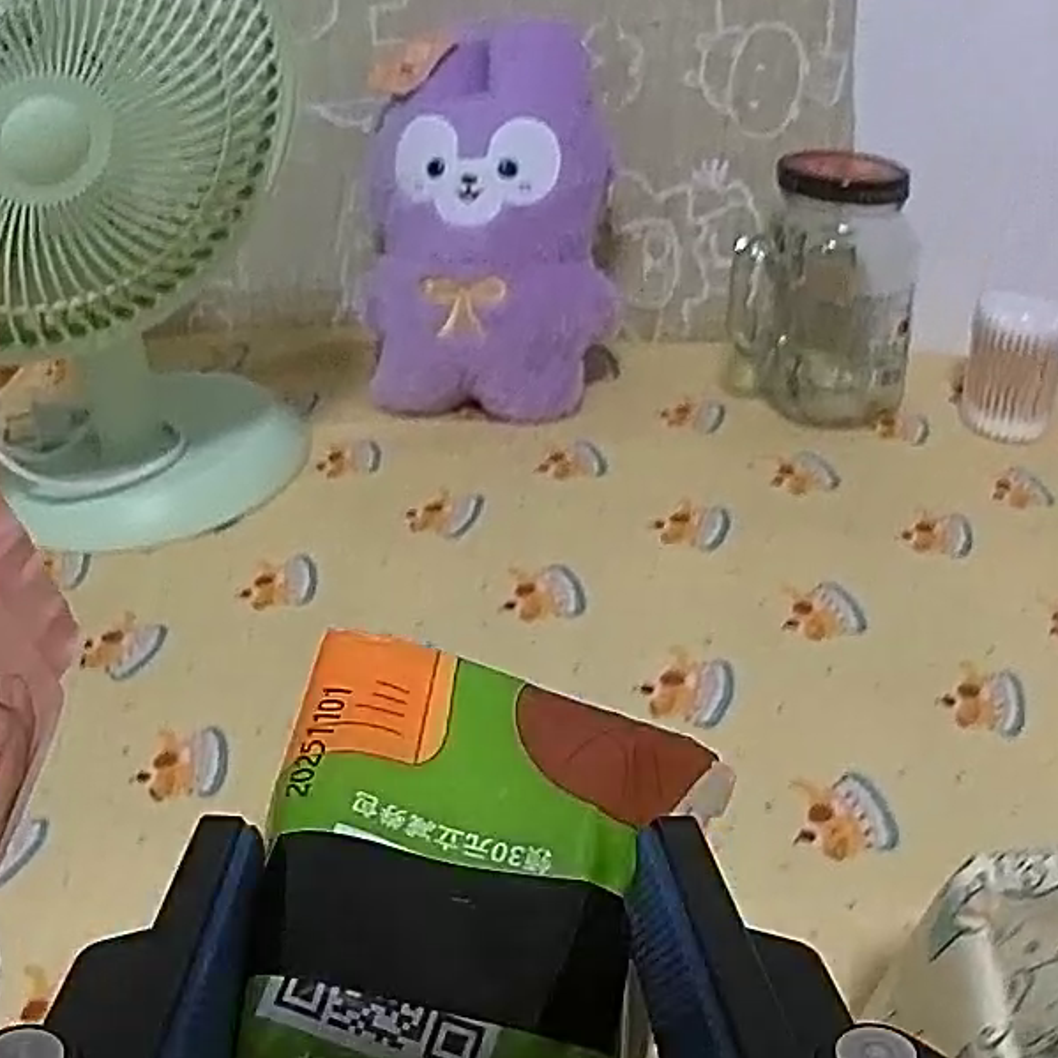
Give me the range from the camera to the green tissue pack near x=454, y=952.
Roughly 10.6 centimeters
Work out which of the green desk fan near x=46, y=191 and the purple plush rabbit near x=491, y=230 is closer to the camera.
The green desk fan
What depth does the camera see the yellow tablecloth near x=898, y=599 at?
Roughly 43.8 centimeters
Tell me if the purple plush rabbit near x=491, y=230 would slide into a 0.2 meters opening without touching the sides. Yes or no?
Yes
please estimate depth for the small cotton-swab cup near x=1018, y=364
Roughly 52.4 centimeters
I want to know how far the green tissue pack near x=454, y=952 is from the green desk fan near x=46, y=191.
Roughly 36.0 centimeters
